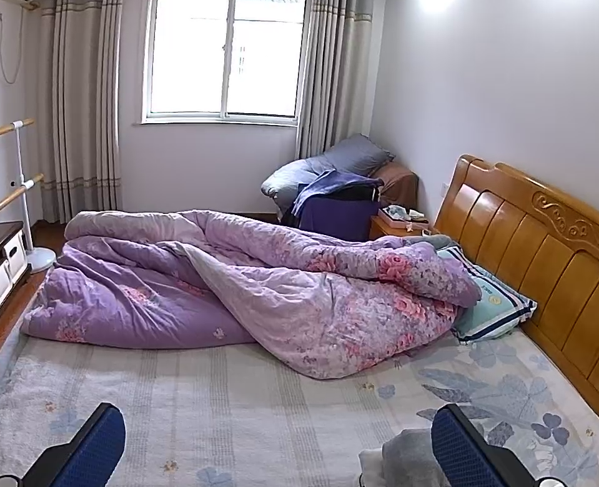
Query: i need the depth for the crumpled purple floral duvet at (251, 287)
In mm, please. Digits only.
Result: 1255
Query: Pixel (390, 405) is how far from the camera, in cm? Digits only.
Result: 105.0
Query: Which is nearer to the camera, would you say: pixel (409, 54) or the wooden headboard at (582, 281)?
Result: wooden headboard at (582, 281)
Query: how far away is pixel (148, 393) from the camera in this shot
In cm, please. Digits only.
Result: 95.9
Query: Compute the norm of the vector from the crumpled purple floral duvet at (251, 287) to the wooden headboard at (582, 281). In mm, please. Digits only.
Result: 1282
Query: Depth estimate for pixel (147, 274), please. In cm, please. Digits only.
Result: 136.8
